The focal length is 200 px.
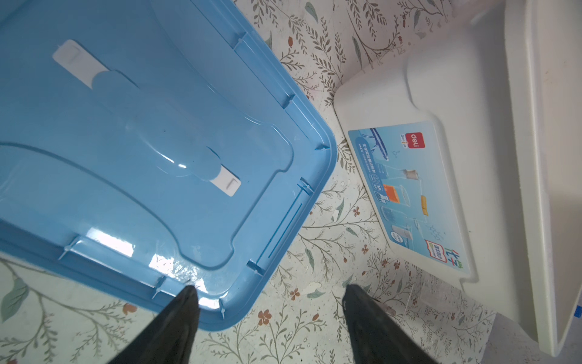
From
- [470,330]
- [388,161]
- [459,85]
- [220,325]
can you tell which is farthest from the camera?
[470,330]

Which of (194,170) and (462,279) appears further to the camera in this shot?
(462,279)

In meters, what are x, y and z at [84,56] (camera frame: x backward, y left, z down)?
(-0.152, 0.141, -0.087)

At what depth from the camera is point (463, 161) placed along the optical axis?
0.168 metres

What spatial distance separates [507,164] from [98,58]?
31.0 centimetres

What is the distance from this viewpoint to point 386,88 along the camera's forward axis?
19.1 cm

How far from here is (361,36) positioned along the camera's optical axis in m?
0.281

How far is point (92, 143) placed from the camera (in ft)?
0.522

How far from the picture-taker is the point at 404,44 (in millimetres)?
321

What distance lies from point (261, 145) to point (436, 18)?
0.393 m

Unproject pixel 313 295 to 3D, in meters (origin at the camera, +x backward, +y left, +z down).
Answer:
(-0.281, -0.055, 0.149)

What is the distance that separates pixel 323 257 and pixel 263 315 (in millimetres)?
104

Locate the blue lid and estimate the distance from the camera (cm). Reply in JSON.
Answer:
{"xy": [158, 126], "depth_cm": 17.7}

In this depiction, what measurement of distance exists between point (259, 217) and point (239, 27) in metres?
0.183

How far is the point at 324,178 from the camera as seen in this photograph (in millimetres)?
256

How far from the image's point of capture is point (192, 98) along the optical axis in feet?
0.615

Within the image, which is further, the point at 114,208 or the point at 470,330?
the point at 470,330

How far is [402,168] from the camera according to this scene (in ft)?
0.731
